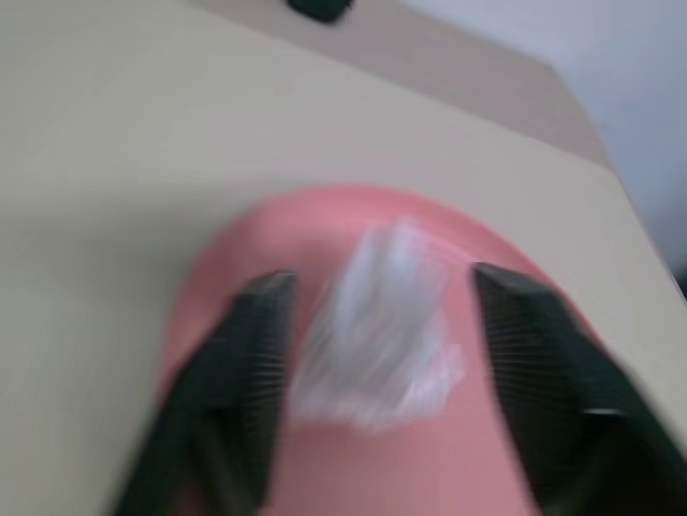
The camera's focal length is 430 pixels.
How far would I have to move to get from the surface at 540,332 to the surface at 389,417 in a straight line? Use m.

0.084

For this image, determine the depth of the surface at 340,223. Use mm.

210

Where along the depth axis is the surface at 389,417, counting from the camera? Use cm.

14.1

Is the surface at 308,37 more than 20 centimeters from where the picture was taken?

Yes

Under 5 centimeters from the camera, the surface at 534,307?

No

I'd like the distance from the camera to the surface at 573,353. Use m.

0.065

